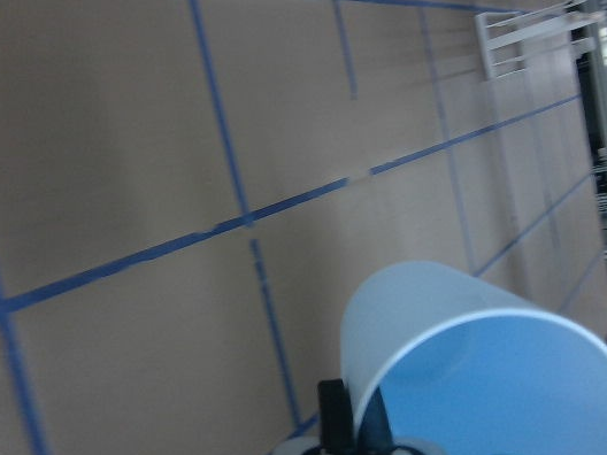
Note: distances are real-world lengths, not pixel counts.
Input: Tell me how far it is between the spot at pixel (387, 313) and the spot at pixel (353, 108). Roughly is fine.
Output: 25 in
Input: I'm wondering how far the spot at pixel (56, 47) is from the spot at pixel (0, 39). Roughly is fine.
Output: 2 in
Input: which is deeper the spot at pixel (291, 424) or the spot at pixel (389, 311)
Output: the spot at pixel (291, 424)
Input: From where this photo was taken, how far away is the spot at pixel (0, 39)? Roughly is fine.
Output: 16 in
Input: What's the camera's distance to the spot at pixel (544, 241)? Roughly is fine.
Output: 48 in
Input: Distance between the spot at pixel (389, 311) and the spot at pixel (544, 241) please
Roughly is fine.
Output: 47 in
